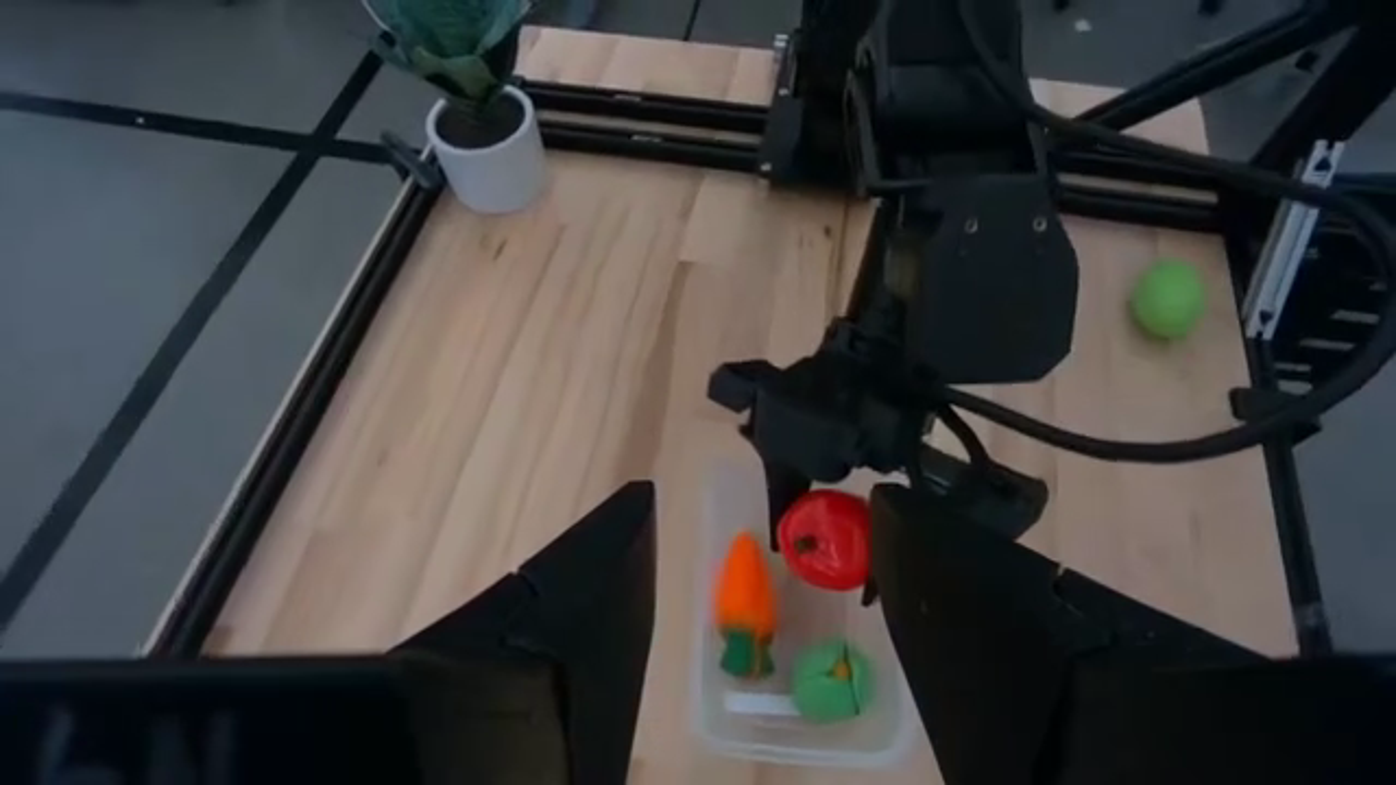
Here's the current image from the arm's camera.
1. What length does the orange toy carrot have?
About 89 mm
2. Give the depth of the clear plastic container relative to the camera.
About 454 mm
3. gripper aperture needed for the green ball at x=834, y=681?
About 45 mm
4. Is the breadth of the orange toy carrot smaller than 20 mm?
No
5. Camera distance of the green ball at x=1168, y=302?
About 554 mm
